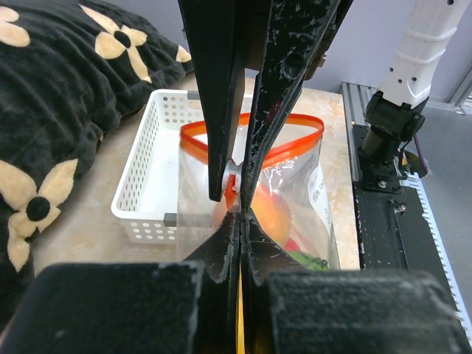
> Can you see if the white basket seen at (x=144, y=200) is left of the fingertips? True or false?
true
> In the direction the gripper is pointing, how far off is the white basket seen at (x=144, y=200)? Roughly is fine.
18 cm
